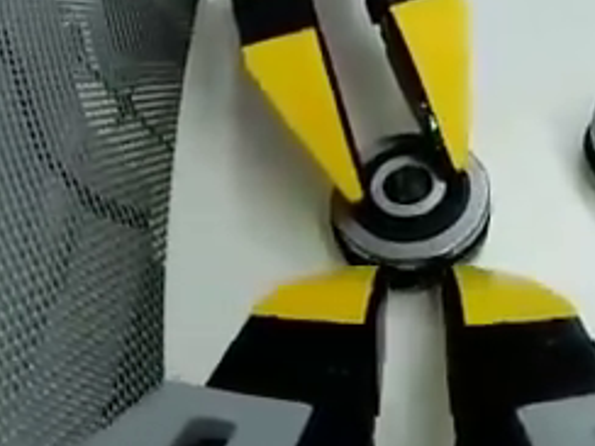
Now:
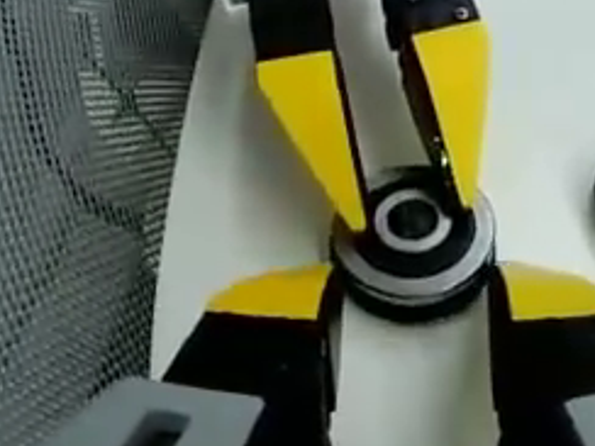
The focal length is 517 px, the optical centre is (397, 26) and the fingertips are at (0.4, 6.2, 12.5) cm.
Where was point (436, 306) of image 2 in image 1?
[435, 268]
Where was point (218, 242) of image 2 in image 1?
[221, 229]
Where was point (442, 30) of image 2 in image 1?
out of view
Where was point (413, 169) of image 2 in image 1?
[404, 137]
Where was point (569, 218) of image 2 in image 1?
[560, 174]
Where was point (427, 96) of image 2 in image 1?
[411, 64]
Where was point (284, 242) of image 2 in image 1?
[285, 222]
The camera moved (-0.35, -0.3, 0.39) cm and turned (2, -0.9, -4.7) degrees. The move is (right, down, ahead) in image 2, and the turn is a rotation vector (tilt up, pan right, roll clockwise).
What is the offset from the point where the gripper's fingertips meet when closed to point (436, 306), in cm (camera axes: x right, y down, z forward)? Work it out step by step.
In image 1: (435, 268)
Lens distortion: too large to triangulate
Depth by eye: about 11.2 cm
Right of the camera: about 0.9 cm
Down from the camera: about 6.8 cm
From the fingertips = (right, down, depth) - fingertips = (0.9, 6.8, 11.2) - (0.4, 6.2, 12.5) = (0.5, 0.6, -1.3) cm
Would the fingertips close on that exact spot? yes
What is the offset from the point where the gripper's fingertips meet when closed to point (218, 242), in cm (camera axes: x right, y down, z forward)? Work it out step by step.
In image 1: (221, 229)
Lens distortion: too large to triangulate
Depth by eye: about 14.0 cm
Right of the camera: about -5.4 cm
Down from the camera: about 6.5 cm
From the fingertips = (right, down, depth) - fingertips = (-5.4, 6.5, 14.0) - (0.4, 6.2, 12.5) = (-5.8, 0.3, 1.5) cm
Would the fingertips close on that exact spot? no
